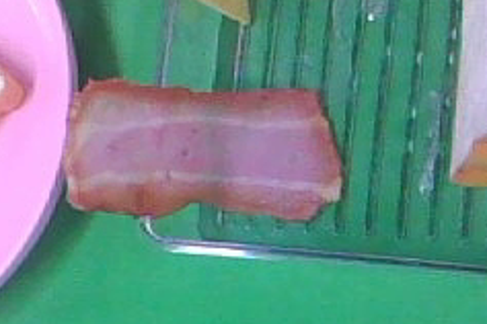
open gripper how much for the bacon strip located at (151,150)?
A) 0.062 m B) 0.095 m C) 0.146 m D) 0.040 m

D) 0.040 m

